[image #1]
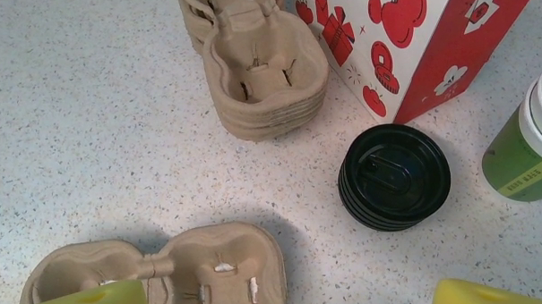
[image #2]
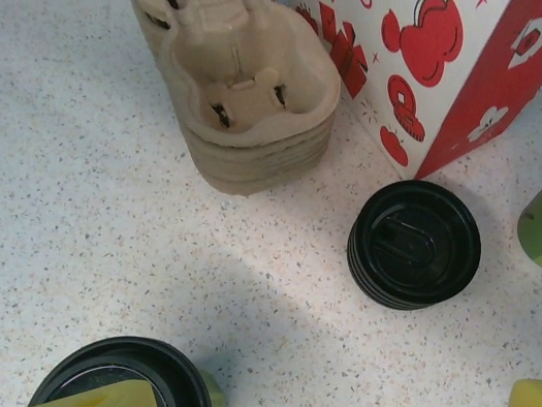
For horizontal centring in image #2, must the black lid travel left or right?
left

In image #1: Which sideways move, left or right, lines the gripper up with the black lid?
right

